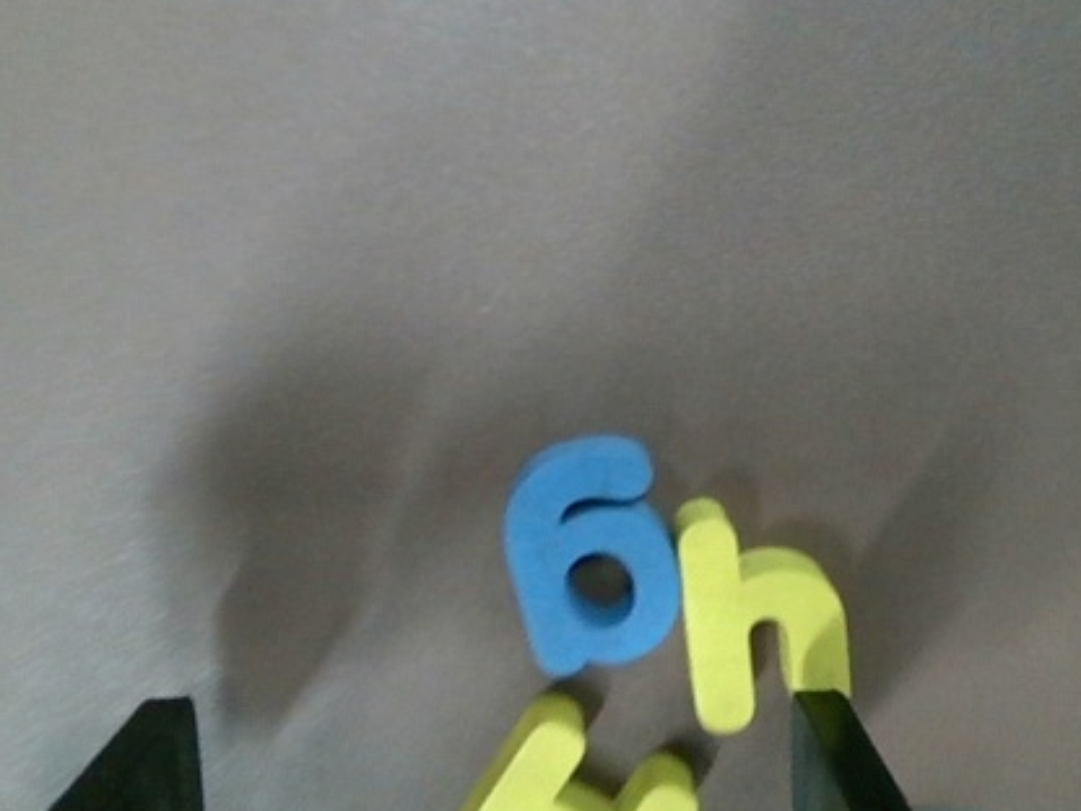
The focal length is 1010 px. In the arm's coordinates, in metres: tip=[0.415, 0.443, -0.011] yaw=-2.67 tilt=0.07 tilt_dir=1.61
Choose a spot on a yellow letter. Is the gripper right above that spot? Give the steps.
Yellow letter: at (526, 804)
Spot straight below the gripper: (498, 708)
Gap right in the picture ≈ 0.005 m
Gap up in the picture ≈ -0.006 m
Picture right, in the arm's axes = (cos(yaw), sin(yaw)) = (cos(-2.67), sin(-2.67)) = (-0.891, -0.454)
Picture up, in the arm's axes = (-sin(yaw), cos(yaw)) = (0.454, -0.891)
Move = gap right · picture right + gap up · picture up = 0.005 · (-0.891, -0.454) + (-0.006) · (0.454, -0.891) = (-0.007, 0.003) m
Goal = tip + move = (0.415, 0.443) + (-0.007, 0.003) = (0.408, 0.446) m
Length of the move = √((-0.007)² + 0.003²) = 0.008 m
Lined up (within 0.02 m)? 0.008 < 0.02, so yes
